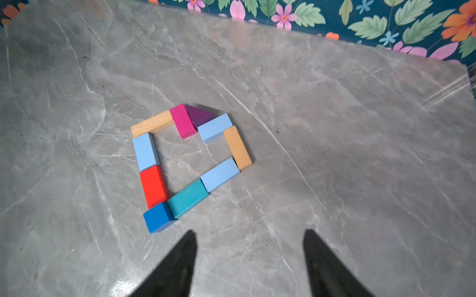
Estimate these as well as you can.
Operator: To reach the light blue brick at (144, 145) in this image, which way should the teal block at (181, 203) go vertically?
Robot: up
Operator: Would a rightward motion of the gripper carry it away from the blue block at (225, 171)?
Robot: yep
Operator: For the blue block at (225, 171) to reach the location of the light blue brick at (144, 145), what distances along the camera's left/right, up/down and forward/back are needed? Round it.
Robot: left: 0.15 m, up: 0.04 m and forward: 0.02 m
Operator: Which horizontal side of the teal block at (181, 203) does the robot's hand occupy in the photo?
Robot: right
